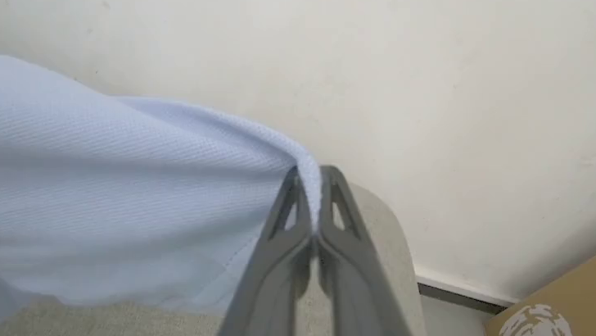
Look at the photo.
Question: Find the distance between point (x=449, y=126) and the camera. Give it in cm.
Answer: It's about 59.2 centimeters away.

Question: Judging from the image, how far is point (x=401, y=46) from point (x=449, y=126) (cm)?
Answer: Best guess: 15.8 centimeters.

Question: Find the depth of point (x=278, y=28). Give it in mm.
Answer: Approximately 503 millimeters.

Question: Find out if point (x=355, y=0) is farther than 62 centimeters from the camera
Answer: no

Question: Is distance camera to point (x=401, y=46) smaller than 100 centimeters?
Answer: yes

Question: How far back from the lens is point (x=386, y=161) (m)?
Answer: 0.654 meters.

